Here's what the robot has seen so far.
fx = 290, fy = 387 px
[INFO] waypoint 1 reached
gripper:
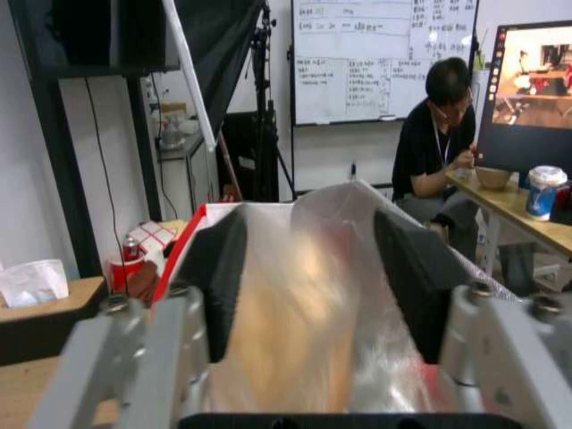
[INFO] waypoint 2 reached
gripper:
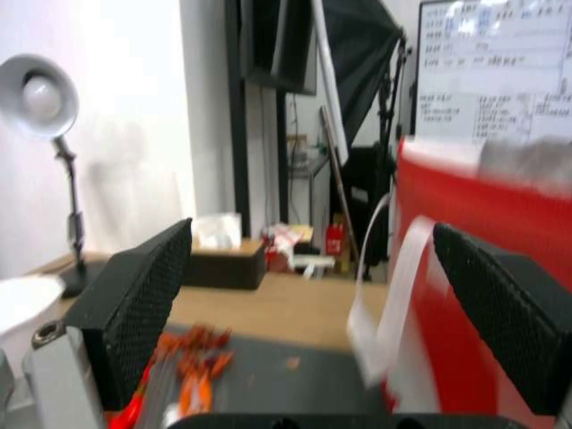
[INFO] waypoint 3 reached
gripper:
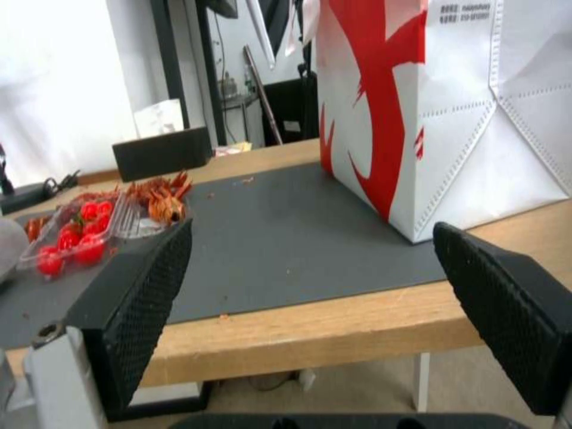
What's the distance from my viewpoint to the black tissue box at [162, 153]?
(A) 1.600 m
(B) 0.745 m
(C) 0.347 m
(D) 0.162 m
B

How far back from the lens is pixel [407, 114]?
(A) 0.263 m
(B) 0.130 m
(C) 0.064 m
A

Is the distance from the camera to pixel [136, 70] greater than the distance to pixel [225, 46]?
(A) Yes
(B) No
B

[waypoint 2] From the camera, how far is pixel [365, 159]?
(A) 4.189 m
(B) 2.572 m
B

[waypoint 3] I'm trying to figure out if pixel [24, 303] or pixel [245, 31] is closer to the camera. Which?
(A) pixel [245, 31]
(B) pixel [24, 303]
B

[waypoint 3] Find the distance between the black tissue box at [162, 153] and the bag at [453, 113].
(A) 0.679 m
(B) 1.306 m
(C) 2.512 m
A

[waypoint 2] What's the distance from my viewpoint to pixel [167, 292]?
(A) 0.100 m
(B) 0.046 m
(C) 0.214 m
A

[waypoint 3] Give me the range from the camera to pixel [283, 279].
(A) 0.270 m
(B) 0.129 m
A

